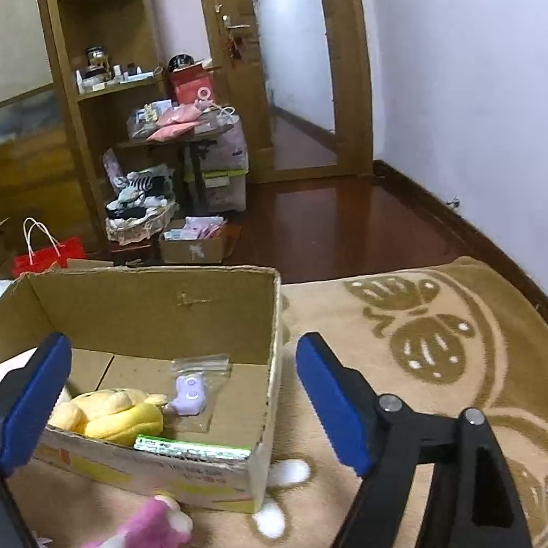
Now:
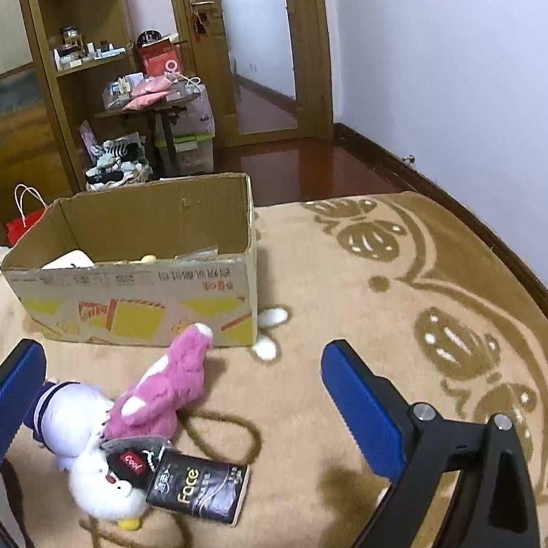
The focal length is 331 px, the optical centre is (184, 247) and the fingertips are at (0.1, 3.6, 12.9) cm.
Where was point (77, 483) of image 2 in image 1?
out of view
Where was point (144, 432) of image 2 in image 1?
out of view
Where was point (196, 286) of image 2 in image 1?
[172, 473]
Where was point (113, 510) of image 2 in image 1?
out of view
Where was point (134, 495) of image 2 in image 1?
out of view
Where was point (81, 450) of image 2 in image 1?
out of view
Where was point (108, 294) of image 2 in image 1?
[57, 444]
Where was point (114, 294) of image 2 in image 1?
[64, 447]
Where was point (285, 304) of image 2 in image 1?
[310, 454]
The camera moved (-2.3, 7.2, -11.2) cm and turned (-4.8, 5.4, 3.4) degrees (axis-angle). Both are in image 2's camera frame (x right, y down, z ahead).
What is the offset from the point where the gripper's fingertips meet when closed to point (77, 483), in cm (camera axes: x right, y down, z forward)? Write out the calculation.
Match in image 1: out of view, so can't triangulate
Estimated depth ≈ 18.3 cm
Right of the camera ≈ -7.6 cm
Down from the camera ≈ 16.9 cm
From the fingertips = (right, down, depth) - fingertips = (-7.6, 16.9, 18.3) - (0.1, 3.6, 12.9) = (-7.7, 13.3, 5.4) cm
Is that point where the fingertips would close? no
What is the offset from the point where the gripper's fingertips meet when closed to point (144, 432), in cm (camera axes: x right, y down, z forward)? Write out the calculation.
Match in image 1: out of view, so can't triangulate
Estimated depth ≈ 20.8 cm
Right of the camera ≈ -2.8 cm
Down from the camera ≈ 13.2 cm
From the fingertips = (right, down, depth) - fingertips = (-2.8, 13.2, 20.8) - (0.1, 3.6, 12.9) = (-2.9, 9.6, 7.9) cm
Is that point where the fingertips would close? no
